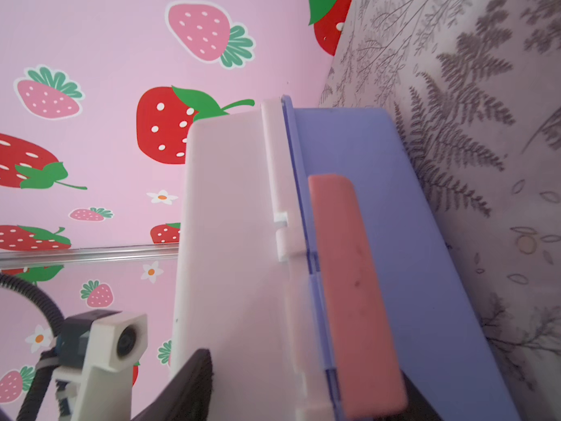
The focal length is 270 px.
(1) depth from camera for the surface at <422, 70>
a) 31.2 cm b) 16.1 cm
Solution: b
(2) Determine whether the surface at <518, 297> is positioned at a distance of less than 26 cm from the camera.
a) No b) Yes
Solution: b
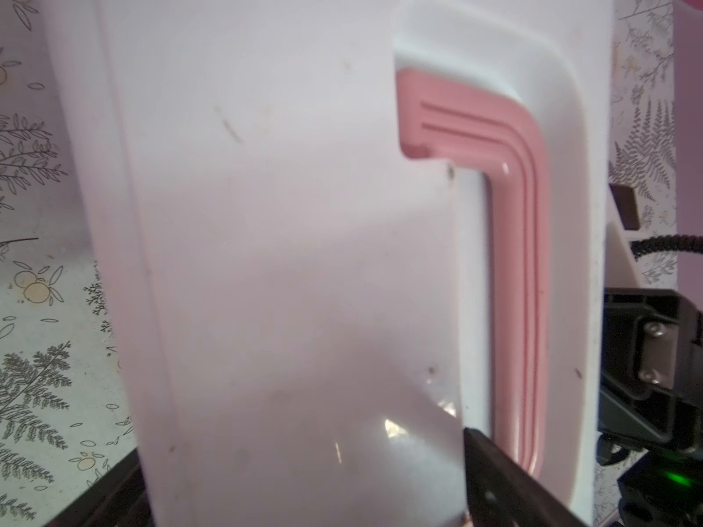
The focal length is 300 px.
(3) depth from camera for the surface at <666, 38>
a) 51.7 cm b) 34.1 cm
Solution: b
(4) Determine whether the surface at <54, 90> is positioned at a distance of less than 6 cm from the camera.
a) No b) Yes
Solution: a
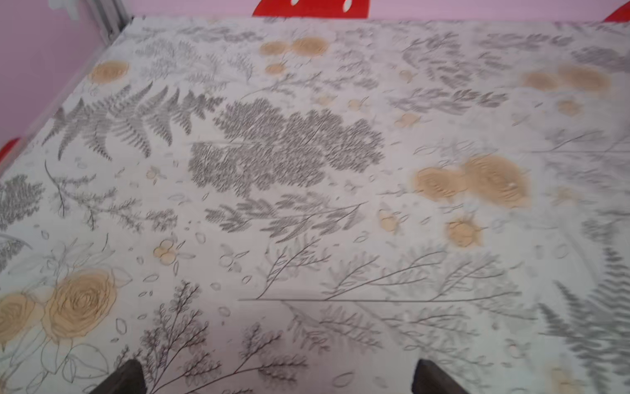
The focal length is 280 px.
(5) depth from camera for the surface at <142, 286>
a) 5.8 cm b) 15.4 cm c) 3.6 cm d) 9.5 cm
Solution: b
(6) Determine whether the surface at <253, 112> is positioned at a distance of less than 10 cm from the camera.
a) No b) Yes
Solution: a
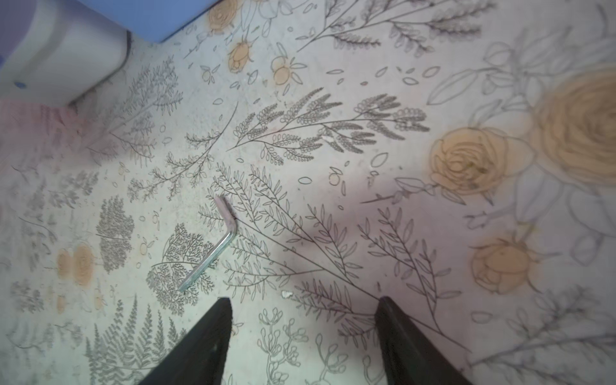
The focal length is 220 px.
(7) depth from camera for the surface at <206, 202>
a) 14.8 cm b) 57.0 cm c) 7.6 cm d) 29.1 cm
Solution: a
(8) Determine whether the surface at <151, 160> is positioned at a distance of less than 7.7 cm from the camera.
a) No b) Yes
Solution: a
